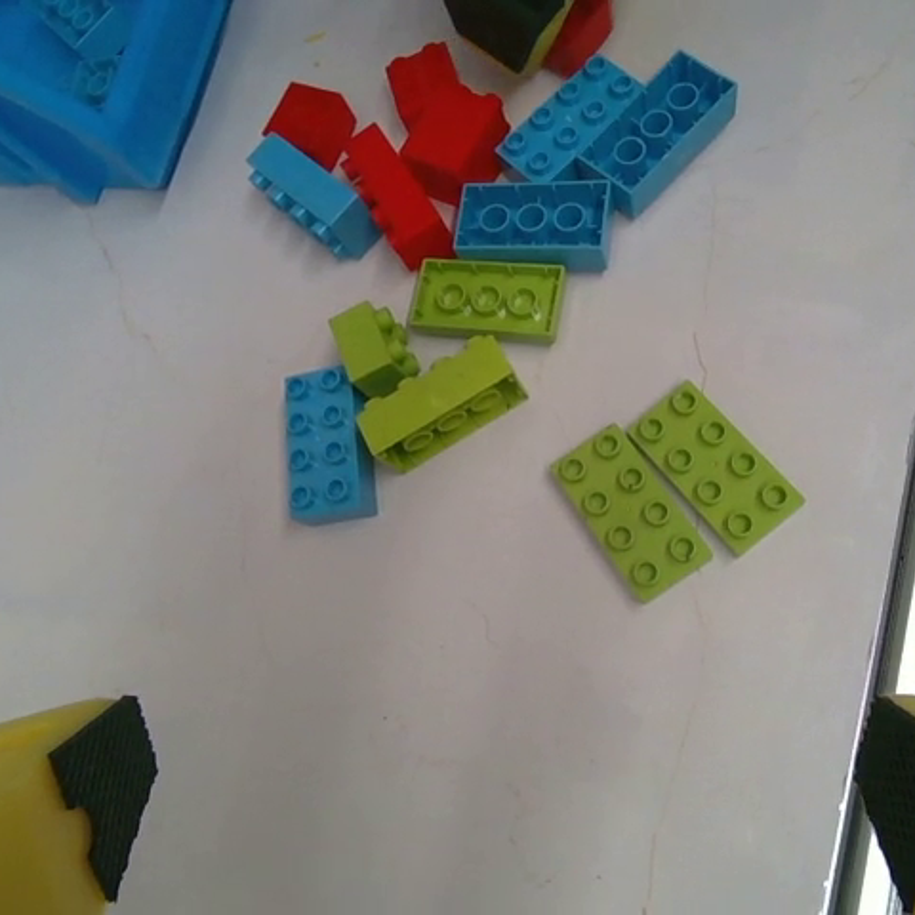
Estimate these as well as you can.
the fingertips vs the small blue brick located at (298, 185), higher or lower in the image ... lower
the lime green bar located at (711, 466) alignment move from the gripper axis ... 0.081m right / 0.052m down
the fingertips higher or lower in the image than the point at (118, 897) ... higher
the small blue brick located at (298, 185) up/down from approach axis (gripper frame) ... 0.036m up
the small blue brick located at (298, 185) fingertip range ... 0.301m
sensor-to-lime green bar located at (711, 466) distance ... 0.279m
